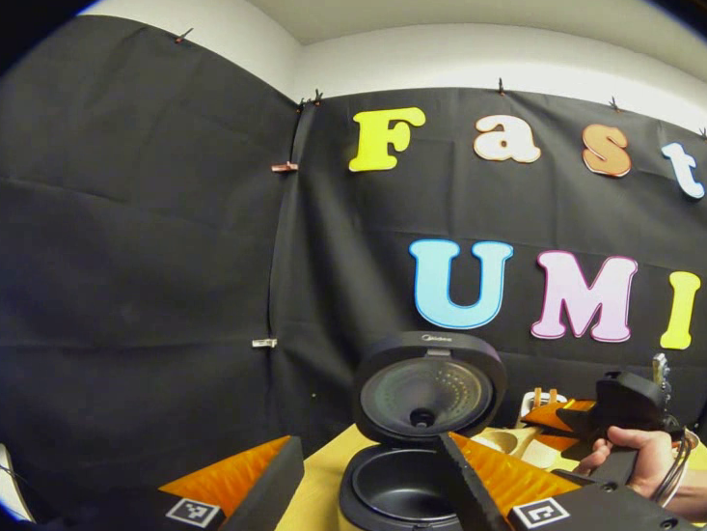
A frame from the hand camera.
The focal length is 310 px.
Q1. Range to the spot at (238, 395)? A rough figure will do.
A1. The spot at (238, 395) sits 930 millimeters from the camera.

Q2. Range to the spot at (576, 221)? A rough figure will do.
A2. The spot at (576, 221) sits 814 millimeters from the camera.

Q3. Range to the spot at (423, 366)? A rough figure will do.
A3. The spot at (423, 366) sits 407 millimeters from the camera.

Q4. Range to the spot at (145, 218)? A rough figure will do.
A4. The spot at (145, 218) sits 680 millimeters from the camera.

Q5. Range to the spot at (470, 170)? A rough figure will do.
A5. The spot at (470, 170) sits 978 millimeters from the camera.

